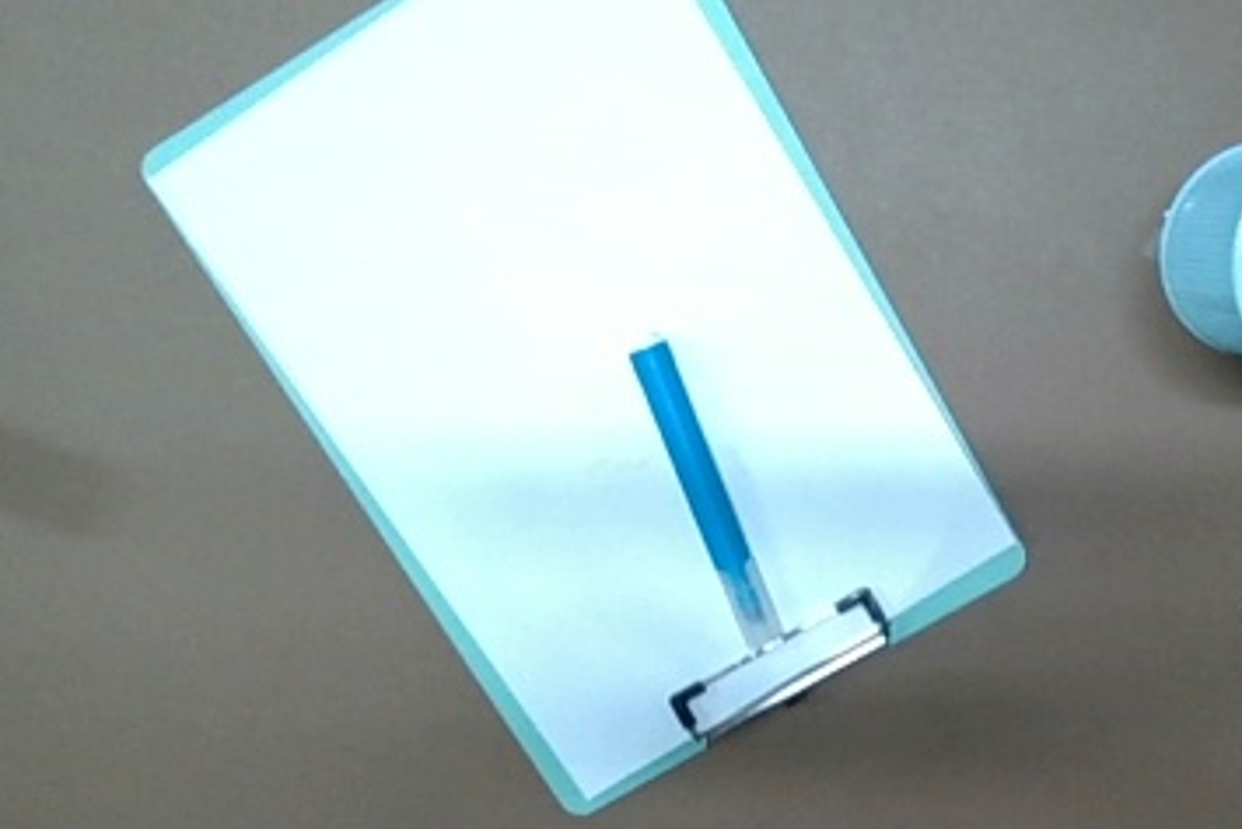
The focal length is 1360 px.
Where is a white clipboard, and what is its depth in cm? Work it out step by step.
Location: (505, 232)
Edge pixels: (386, 5), (796, 689)
Span in pixels = √((796 - 386)² + (689 - 5)²) = 797 px
Real span ≈ 30.4 cm
Depth = focal length × real span / span in pixels = 1360 × 30.4 / 797 = 51.9 cm
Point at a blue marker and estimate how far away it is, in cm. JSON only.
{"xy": [701, 491], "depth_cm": 53.3}
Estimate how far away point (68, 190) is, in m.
0.511
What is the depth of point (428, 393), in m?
0.532
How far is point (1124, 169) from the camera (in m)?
0.520
